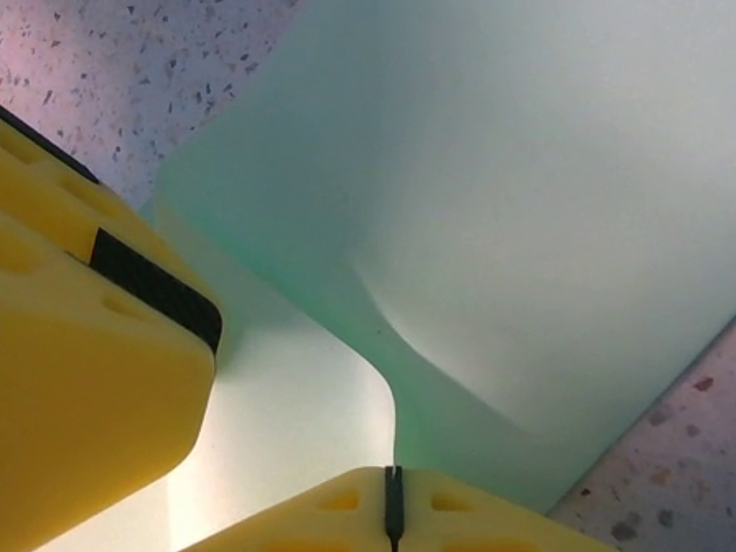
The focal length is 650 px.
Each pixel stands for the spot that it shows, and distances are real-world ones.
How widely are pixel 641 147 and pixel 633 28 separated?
0.018 meters

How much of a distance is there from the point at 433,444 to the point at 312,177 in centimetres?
5.3

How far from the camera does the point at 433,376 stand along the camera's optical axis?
4.12 inches

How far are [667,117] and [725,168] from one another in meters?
0.011

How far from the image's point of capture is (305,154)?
0.404ft

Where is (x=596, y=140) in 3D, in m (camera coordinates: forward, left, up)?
(0.094, -0.034, 0.020)

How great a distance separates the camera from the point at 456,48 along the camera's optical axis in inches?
4.23

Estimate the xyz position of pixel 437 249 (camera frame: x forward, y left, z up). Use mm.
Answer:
(106, -11, 4)

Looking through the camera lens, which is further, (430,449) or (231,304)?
(231,304)

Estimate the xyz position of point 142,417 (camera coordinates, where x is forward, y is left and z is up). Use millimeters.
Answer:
(71, 24, -15)

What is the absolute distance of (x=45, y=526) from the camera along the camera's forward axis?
6.5 centimetres

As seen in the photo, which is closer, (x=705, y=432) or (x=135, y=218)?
(x=705, y=432)

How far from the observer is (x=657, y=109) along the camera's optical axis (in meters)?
0.089

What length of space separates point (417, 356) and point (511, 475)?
24 mm

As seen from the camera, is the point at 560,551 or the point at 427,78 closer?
the point at 560,551

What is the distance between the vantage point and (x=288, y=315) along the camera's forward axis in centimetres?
12.2

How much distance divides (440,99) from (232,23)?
0.055m

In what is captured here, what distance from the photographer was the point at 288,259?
0.123 m

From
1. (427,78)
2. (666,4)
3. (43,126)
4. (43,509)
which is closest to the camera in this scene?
(43,509)

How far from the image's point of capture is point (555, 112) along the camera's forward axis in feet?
0.320

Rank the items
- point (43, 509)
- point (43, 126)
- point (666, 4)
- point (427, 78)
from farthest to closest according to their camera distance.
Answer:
point (43, 126) → point (427, 78) → point (666, 4) → point (43, 509)

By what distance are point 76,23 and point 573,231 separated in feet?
0.463

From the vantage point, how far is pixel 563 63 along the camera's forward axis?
9.7 centimetres
